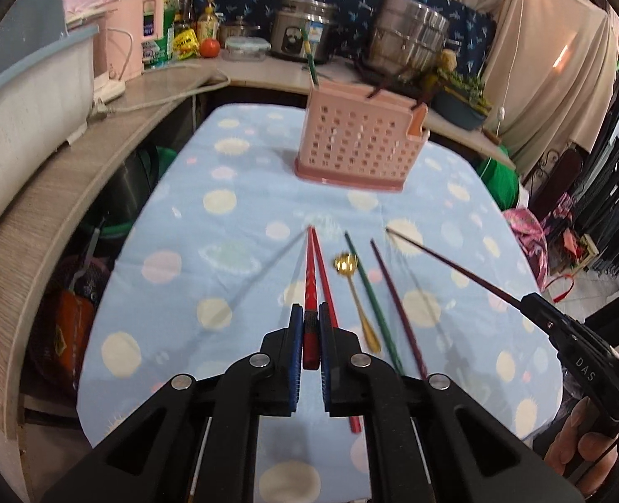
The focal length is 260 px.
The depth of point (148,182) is 22 inches.
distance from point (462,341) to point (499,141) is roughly 37 inches
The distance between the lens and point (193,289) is 10 inches.
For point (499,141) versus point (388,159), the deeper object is point (499,141).
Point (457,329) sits 11 inches from the camera.
